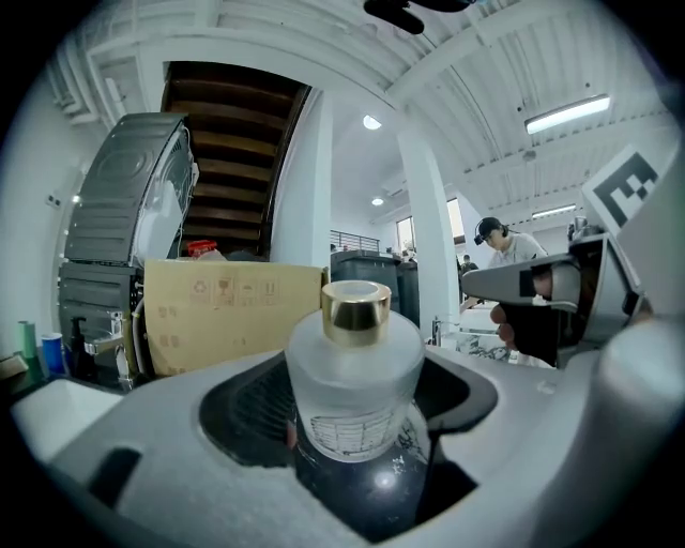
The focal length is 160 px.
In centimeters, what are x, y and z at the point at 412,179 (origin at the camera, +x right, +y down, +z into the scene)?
(57.0, -79.3, 120.9)

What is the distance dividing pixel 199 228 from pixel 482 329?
9.719ft

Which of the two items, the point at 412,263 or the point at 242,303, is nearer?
the point at 242,303

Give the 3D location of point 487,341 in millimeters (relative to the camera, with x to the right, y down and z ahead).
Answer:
(740, 368, 640)

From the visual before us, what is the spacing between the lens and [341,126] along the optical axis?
339.3 cm

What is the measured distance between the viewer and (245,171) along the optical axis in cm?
131.2

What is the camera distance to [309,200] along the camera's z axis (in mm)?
796

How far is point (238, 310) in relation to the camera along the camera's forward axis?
36.2 centimetres

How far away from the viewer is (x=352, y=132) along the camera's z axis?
3567mm

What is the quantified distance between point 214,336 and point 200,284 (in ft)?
0.446

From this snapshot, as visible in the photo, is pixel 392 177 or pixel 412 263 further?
pixel 392 177

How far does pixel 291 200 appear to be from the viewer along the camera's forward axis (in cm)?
119.6

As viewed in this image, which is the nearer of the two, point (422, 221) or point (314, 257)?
point (314, 257)

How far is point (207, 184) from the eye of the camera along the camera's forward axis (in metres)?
1.270

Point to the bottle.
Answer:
(353, 374)

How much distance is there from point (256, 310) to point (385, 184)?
6772mm

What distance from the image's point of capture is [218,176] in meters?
1.238

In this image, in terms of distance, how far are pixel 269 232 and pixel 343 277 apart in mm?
1766
